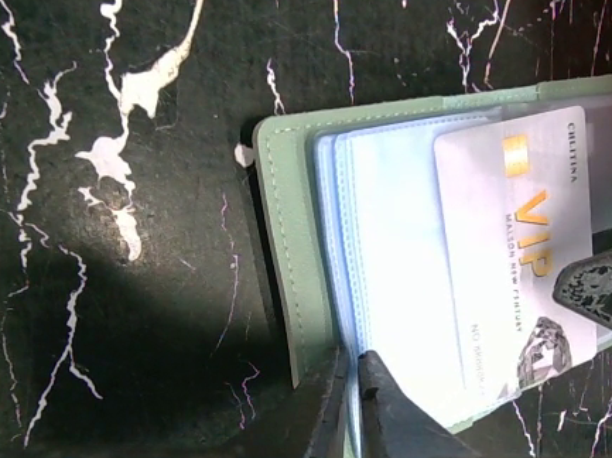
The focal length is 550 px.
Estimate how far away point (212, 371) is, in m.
0.136
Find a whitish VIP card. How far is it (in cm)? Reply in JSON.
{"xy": [513, 177], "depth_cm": 16.4}
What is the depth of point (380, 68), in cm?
15.0
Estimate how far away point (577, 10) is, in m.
0.190
